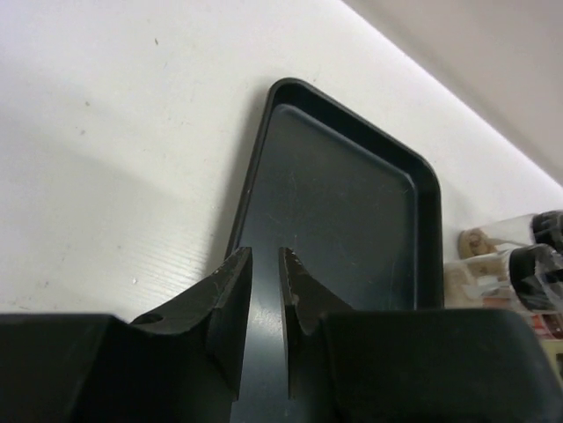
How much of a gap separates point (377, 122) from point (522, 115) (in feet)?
1.110

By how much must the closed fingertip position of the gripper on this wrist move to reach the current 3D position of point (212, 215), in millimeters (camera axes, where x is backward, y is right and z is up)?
(-126, -45, 17)

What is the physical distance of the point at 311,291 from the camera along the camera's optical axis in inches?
3.69

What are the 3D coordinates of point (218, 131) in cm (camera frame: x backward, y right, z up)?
(-30.3, -5.0, 7.5)

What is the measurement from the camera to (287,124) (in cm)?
34.6

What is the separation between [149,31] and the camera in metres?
0.297

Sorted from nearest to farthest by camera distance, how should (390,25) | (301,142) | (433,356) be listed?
(433,356), (301,142), (390,25)

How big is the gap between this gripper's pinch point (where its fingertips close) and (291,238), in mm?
159

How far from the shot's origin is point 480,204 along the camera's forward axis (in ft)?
1.636

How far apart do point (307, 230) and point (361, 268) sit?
0.231 ft

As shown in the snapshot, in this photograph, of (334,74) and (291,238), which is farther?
(334,74)

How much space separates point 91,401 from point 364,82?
0.470 m

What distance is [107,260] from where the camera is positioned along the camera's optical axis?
8.94 inches

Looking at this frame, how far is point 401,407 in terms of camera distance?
0.028 metres

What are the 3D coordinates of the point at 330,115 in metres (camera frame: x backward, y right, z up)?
(-0.366, 0.059, 0.107)

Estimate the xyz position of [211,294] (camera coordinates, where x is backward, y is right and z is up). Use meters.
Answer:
(-0.091, -0.017, -0.021)

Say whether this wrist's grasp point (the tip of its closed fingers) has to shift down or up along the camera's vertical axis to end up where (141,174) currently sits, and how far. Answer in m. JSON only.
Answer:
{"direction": "up", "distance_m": 0.047}

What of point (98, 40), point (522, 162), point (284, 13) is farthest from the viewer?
point (522, 162)

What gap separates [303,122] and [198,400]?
12.84 inches

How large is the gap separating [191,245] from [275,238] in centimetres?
7.5

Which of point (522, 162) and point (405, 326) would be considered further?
point (522, 162)

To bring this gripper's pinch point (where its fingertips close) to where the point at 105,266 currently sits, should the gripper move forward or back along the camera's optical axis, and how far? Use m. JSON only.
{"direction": "forward", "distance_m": 0.076}

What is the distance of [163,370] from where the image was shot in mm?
48

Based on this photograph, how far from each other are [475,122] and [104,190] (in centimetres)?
58.1

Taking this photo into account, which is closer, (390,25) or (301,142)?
(301,142)

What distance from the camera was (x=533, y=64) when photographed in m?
0.505

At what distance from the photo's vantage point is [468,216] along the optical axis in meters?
0.472
